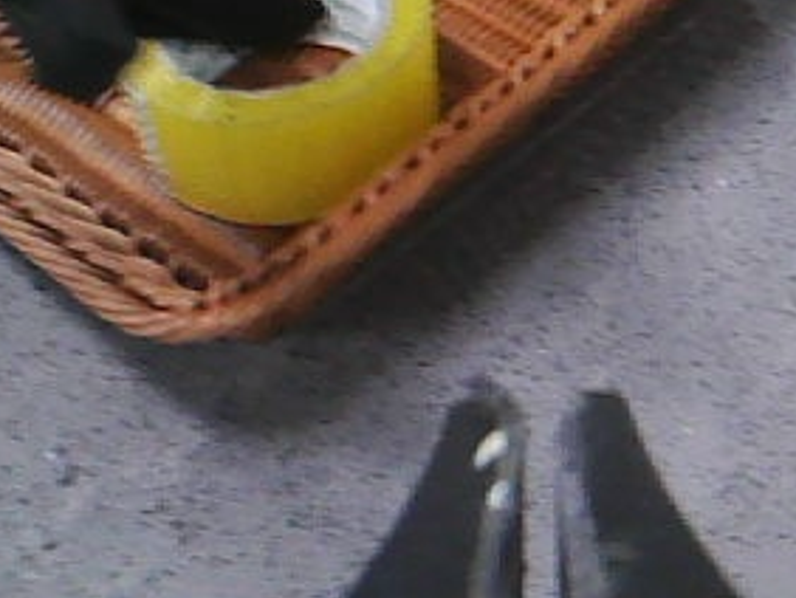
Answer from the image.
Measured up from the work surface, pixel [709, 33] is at zero millimetres.
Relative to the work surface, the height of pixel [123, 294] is sixty-five millimetres.
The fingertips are two hundred sixty-seven millimetres off the work surface.
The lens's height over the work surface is three hundred seventy-three millimetres.
